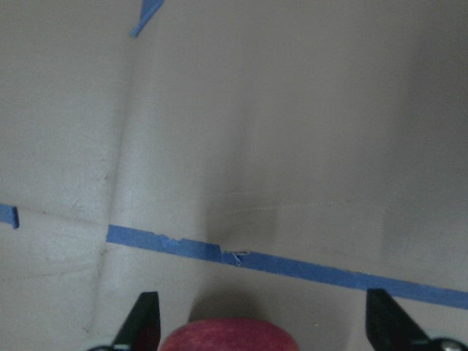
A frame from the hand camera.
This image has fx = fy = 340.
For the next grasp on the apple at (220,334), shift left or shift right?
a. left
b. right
a
